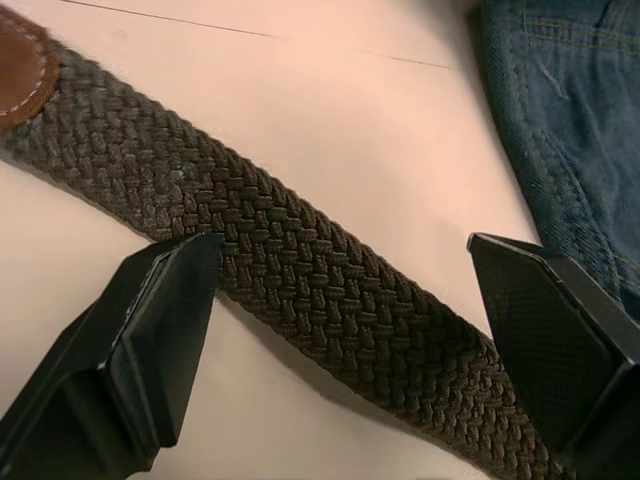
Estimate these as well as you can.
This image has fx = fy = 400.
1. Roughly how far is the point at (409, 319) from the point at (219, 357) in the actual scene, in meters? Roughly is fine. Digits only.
0.05
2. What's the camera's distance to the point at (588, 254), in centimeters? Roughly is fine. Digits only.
13
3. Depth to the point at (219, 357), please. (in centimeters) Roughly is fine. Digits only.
9
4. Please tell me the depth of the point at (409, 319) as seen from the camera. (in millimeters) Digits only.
95
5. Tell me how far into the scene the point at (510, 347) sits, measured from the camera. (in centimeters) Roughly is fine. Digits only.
8
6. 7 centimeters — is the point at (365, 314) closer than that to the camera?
no
